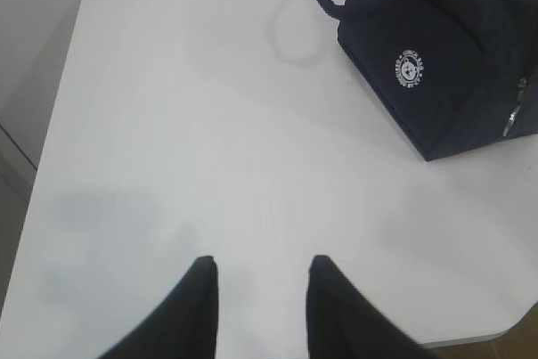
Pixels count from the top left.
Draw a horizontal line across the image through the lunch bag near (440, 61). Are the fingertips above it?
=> no
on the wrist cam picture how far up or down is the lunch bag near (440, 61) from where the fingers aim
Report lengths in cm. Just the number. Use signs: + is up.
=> 2.9
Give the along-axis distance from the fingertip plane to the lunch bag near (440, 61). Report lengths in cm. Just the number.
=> 28.3
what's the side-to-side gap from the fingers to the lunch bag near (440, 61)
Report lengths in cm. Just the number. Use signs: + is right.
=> 15.4
